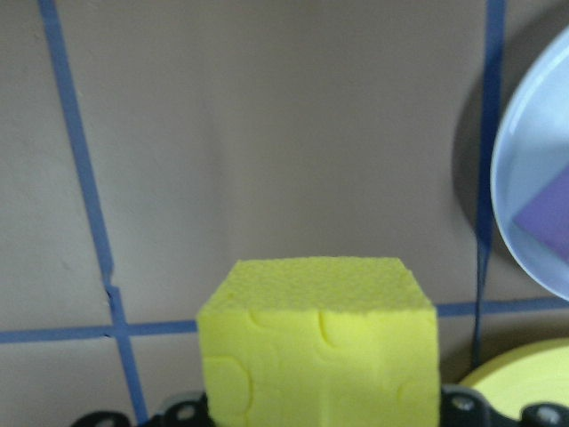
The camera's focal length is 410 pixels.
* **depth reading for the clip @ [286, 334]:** Clip not found.
